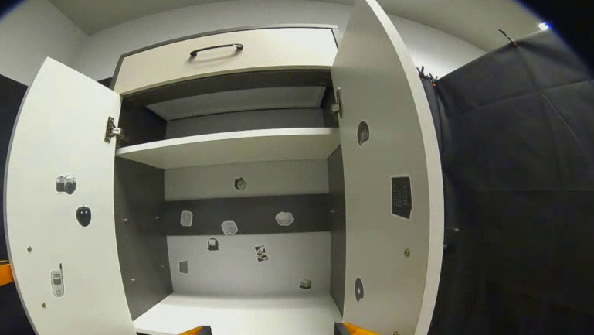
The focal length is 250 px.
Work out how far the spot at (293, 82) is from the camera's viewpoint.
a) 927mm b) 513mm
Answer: b) 513mm
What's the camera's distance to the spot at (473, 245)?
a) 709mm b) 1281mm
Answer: a) 709mm
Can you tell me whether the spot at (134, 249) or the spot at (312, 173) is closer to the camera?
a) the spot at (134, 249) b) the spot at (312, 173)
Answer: a) the spot at (134, 249)
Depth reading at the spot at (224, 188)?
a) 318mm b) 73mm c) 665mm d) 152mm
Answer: c) 665mm
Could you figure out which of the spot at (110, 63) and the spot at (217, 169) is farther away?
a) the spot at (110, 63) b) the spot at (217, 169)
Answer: a) the spot at (110, 63)
